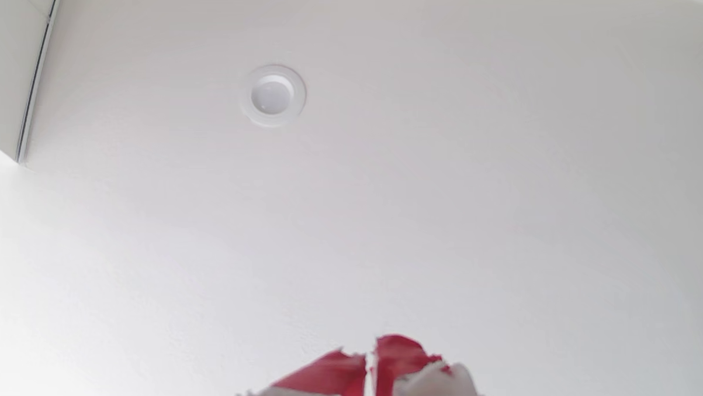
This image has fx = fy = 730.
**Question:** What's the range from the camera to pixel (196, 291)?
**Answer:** 1.40 m.

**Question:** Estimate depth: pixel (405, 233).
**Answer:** 1.45 m.

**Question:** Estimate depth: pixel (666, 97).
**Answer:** 1.57 m.

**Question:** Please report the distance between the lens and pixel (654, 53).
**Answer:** 1.60 m.

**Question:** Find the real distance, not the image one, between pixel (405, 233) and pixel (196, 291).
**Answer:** 0.43 m.

